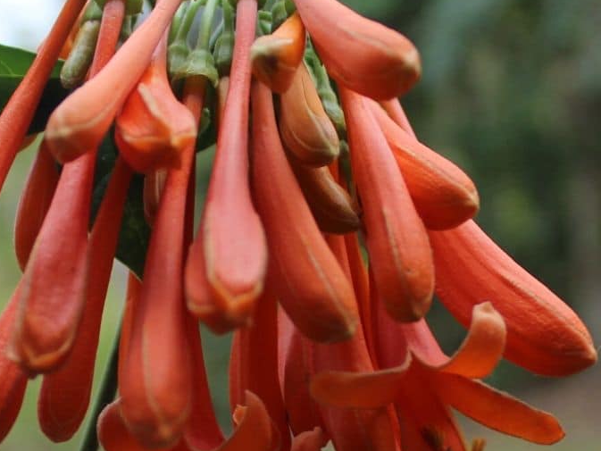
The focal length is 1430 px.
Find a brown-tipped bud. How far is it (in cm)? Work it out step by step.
Location: (296, 239)
Edge pixels: (252, 87), (332, 341)
Apparent size = √((332 - 252)² + (341 - 87)²) = 266 px
Real size ≈ 3.4 cm
Distance = focal length × real size / apparent size = 1430 × 3.4 / 266 = 18.3 cm
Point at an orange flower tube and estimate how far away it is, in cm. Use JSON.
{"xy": [62, 247], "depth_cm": 18.5}
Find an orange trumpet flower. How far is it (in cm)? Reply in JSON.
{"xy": [230, 204], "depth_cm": 18.1}
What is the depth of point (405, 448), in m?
0.200
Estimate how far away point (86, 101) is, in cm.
18.4
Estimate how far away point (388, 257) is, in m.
0.186
